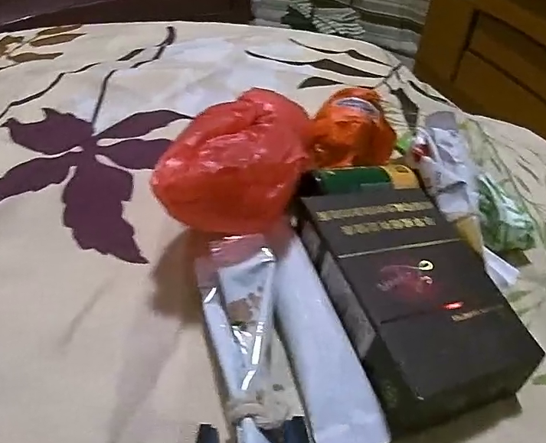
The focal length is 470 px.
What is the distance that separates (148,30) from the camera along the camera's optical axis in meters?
0.444

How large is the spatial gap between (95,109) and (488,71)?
5.859 feet

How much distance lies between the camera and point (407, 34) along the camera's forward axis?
2.334 m

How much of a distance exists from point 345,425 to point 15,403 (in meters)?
0.098

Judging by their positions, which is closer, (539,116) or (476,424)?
(476,424)

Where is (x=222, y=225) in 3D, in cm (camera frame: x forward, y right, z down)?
(14.7, -1.6, 0.1)

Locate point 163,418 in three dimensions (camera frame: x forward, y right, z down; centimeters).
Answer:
(12.1, -3.1, 5.4)

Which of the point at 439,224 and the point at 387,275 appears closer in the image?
the point at 387,275

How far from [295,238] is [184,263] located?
41 mm

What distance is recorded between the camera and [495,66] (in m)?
1.628

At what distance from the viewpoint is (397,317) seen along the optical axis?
0.134 metres

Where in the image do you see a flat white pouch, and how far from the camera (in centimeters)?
[325, 345], 14.0 centimeters

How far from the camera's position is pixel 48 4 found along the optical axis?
5.115 ft

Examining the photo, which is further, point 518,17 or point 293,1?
point 293,1

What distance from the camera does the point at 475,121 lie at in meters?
0.322

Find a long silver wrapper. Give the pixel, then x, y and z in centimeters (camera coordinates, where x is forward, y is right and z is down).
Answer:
(256, 421), at (11.3, -0.4, 5.1)

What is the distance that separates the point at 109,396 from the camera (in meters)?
0.123

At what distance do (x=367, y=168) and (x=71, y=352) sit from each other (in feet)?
0.442

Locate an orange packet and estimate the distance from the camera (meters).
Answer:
[351, 123], 0.206 meters

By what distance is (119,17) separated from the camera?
1.683m

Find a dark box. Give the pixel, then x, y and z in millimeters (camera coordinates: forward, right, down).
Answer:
(420, 299), at (140, 46, 23)

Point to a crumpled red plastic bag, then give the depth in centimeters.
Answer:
(233, 169), 14.5 centimeters
